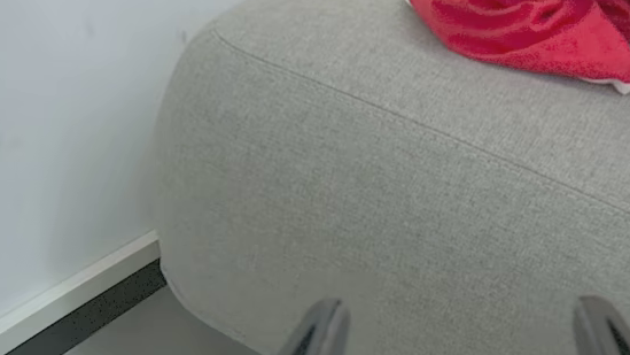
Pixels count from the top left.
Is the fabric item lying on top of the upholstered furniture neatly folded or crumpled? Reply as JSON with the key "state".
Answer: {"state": "crumpled"}
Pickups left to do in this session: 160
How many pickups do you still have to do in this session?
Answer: 160 pickups
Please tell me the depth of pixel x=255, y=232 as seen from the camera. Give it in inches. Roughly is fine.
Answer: The range from the camera to pixel x=255, y=232 is 16 inches.
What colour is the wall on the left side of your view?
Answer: White
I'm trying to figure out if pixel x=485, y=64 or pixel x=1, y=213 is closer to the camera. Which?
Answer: Comparing pixel x=485, y=64 and pixel x=1, y=213, the smaller distance from the camera belongs to pixel x=485, y=64.
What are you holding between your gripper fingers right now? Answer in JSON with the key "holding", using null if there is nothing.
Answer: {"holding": null}
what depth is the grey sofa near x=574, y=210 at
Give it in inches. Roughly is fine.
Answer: From where the picture was taken, the grey sofa near x=574, y=210 is about 11 inches away.
